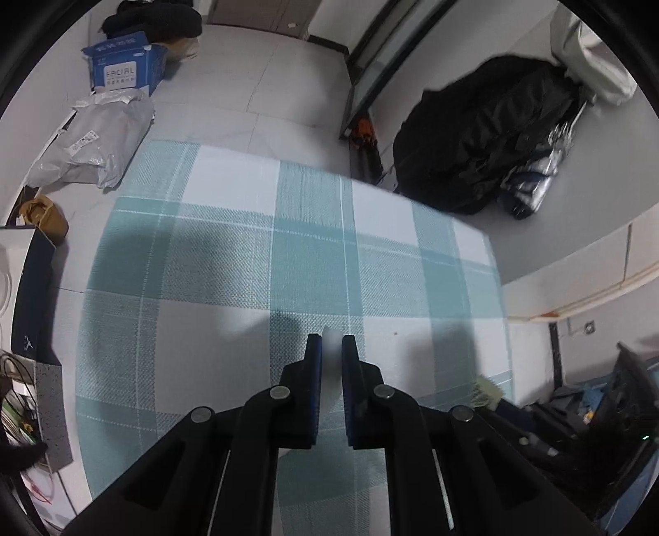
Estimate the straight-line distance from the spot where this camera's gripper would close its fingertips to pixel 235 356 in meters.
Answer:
0.061

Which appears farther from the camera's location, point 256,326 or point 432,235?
point 432,235

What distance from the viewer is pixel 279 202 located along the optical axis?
196 mm

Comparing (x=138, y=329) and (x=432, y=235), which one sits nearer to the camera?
(x=138, y=329)

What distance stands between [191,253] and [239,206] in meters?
0.052

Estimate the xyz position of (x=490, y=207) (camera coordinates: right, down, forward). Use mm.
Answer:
(350, -159, 451)

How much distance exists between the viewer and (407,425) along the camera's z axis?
0.063 metres

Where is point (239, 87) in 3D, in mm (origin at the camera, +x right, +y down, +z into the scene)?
(-397, -863, 837)

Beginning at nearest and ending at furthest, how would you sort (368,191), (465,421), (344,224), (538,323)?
(465,421) → (344,224) → (368,191) → (538,323)

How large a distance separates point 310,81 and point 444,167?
1141 mm

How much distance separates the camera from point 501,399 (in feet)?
0.490

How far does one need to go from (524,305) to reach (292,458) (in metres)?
0.846

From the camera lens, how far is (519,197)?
1.083 feet

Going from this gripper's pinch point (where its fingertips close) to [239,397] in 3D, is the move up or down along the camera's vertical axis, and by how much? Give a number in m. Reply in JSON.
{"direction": "down", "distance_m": 0.037}

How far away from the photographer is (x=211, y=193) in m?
0.173

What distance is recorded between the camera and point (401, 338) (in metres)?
0.204

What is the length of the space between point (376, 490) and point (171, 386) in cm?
17.1

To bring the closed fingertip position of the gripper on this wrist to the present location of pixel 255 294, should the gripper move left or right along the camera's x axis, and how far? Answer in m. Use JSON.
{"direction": "left", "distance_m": 0.048}

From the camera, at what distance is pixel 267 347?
15.7cm

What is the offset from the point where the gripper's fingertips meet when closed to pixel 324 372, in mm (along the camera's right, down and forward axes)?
(-2, 12, -6)

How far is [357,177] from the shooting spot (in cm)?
87.7

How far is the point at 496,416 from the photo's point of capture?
133 millimetres

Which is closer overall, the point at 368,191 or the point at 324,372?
the point at 324,372

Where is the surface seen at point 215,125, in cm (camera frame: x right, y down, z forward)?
(-40.3, -55.6, 71.8)

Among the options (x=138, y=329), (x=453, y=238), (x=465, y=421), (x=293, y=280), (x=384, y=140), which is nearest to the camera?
(x=465, y=421)

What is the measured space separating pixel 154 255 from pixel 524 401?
159.0 cm

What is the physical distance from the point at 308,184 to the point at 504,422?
25.0cm
